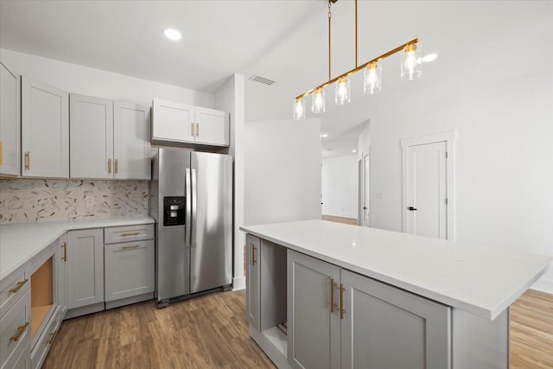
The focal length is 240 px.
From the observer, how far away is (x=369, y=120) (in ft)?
16.8

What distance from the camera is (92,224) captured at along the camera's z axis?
2.44 metres

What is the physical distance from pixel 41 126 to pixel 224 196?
187 cm

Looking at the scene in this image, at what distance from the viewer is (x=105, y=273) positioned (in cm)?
243

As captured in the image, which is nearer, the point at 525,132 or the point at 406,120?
the point at 525,132

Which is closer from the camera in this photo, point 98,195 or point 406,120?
point 98,195

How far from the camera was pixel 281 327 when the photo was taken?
193cm

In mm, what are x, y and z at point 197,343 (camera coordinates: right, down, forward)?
(-649, 1305, 1971)

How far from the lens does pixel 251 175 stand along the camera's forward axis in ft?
13.8

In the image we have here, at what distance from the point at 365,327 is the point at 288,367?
2.72ft

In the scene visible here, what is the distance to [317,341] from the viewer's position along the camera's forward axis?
4.37 ft

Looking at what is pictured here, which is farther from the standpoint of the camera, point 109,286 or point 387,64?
point 387,64

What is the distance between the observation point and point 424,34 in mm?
2254

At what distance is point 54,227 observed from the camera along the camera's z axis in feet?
7.47

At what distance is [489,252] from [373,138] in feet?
13.0

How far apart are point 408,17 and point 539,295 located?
353 centimetres

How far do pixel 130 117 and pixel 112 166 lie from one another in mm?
601

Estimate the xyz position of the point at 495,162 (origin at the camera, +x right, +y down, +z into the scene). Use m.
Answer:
(3.03, -0.30, 3.32)

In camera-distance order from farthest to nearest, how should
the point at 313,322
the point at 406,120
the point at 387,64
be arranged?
the point at 406,120, the point at 387,64, the point at 313,322

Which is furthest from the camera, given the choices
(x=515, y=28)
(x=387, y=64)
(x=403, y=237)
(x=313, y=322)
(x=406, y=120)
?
(x=406, y=120)

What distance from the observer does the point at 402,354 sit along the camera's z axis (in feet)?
3.07

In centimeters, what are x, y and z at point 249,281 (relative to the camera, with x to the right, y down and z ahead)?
(-23, 81, 200)

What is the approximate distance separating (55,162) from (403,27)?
140 inches
